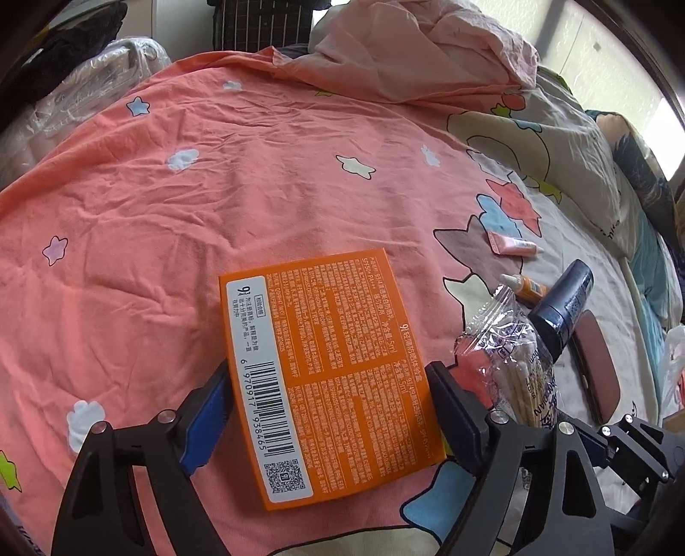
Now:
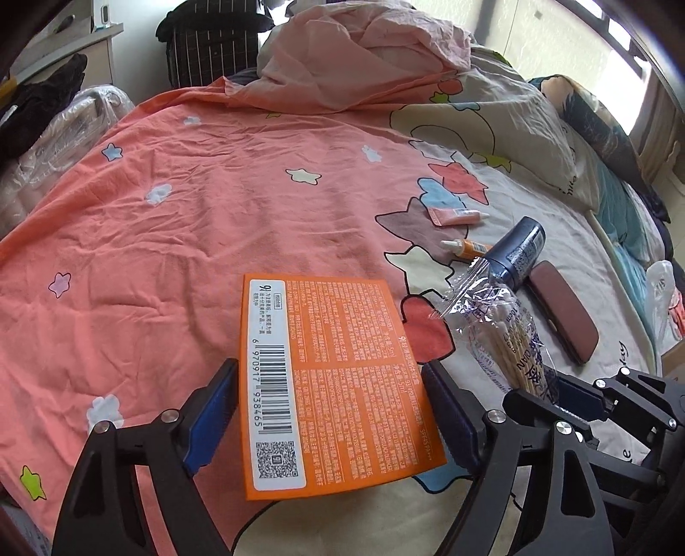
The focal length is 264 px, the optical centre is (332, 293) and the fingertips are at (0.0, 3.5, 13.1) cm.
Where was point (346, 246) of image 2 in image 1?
[403, 263]
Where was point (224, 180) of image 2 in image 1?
[262, 155]
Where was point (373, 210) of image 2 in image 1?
[431, 222]
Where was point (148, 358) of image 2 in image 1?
[144, 366]
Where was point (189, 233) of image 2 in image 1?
[212, 213]
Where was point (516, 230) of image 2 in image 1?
[570, 274]
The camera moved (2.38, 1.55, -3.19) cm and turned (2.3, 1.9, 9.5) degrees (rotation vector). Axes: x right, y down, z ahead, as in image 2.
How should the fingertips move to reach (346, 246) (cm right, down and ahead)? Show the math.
In image 1: (403, 263)
Lens distortion: small
Corrected for the turn = (403, 263) rotated by (-2.3, -1.9, -9.5) degrees = (388, 263)
Shift in x = 388 - 346 = 42 px
Pixels from centre = 388 - 332 = 56 px
Depth = (focal length × move right - pixels from centre × move ahead) / shift = (264 × 2.38 - 56 × (-3.19)) / 42 = (628.32 - (-178.64)) / 42 = 806.96 / 42 = 19.2 cm
Right of the camera = (x - centre x) × depth / focal length = (346 - 332) × 19.2 / 264 = 1.0 cm
Down from the camera = (y - centre y) × depth / focal length = (246 - 293) × 19.2 / 264 = -3.4 cm
From the fingertips = (right, down, depth) - fingertips = (1.0, -3.4, 19.2) - (0.0, 3.5, 13.1) = (1.0, -6.9, 6.1) cm
Between the fingers? no
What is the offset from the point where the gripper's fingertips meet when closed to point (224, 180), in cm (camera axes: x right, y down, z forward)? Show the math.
In image 1: (262, 155)
Lens distortion: too large to triangulate
Estimated depth ≈ 22.2 cm
Right of the camera ≈ -10.4 cm
Down from the camera ≈ -10.9 cm
From the fingertips = (right, down, depth) - fingertips = (-10.4, -10.9, 22.2) - (0.0, 3.5, 13.1) = (-10.4, -14.4, 9.1) cm
Between the fingers? no
